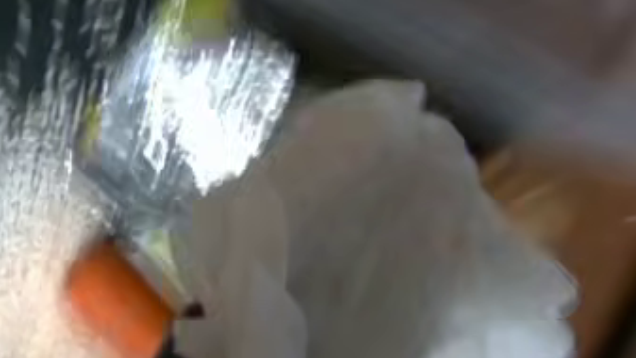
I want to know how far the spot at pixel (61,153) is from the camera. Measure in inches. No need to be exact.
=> 9 in
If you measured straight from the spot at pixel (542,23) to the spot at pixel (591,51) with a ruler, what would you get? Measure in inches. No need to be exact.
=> 1 in
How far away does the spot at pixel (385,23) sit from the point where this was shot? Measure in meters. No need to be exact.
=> 0.25 m
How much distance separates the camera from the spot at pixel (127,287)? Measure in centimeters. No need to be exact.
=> 23 cm
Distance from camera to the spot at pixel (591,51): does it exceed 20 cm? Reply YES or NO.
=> YES
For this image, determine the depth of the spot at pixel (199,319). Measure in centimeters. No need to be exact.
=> 8 cm
